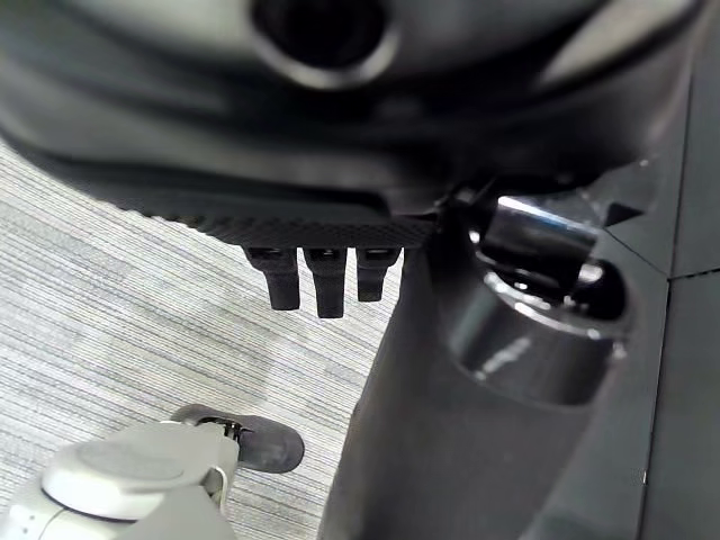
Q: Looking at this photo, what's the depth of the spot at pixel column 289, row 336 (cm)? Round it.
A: 58 centimeters from the camera.
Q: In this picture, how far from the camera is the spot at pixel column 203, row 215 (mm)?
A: 71 millimeters from the camera.
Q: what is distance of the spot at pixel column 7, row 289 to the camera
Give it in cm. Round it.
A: It's about 43 centimeters away.
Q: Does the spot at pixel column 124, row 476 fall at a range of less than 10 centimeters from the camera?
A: No.
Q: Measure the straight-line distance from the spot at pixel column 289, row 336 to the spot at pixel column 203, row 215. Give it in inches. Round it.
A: About 21 inches.
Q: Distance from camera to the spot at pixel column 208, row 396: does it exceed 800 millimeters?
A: No.
